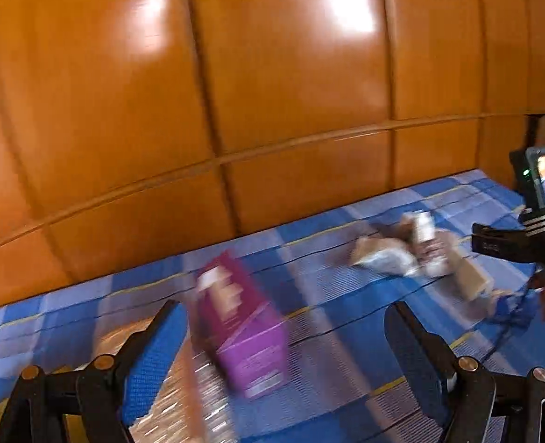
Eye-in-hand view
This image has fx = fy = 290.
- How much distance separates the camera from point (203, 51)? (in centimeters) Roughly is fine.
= 40
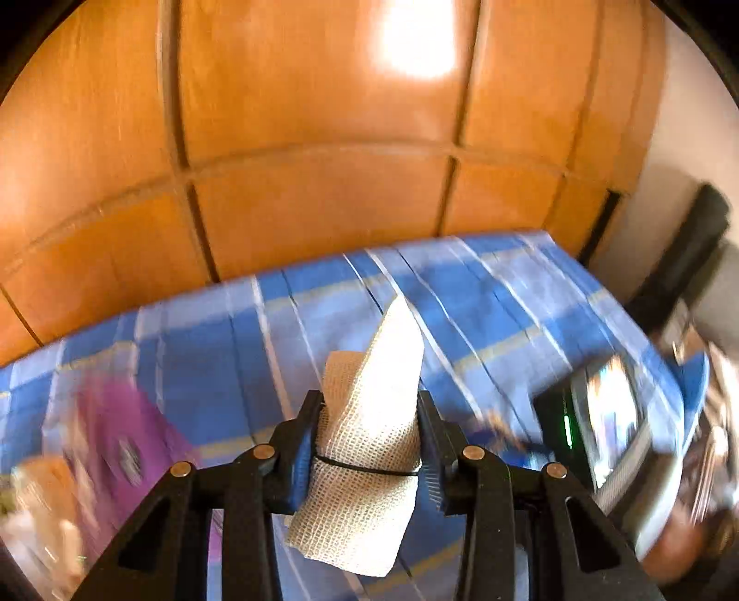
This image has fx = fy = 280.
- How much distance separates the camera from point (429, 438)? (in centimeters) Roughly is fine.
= 9
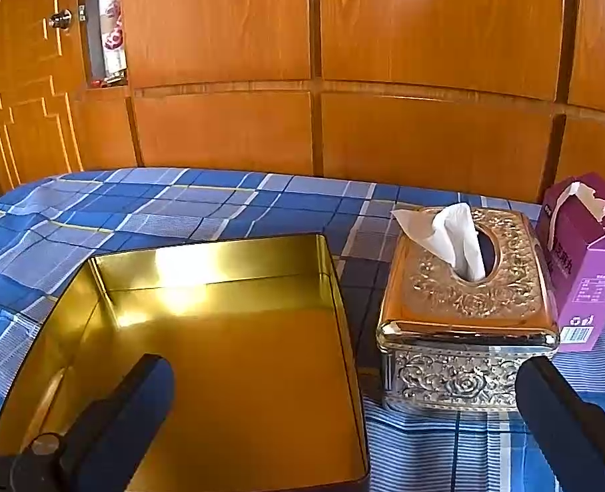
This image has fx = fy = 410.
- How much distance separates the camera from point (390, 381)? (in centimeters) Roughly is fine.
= 27
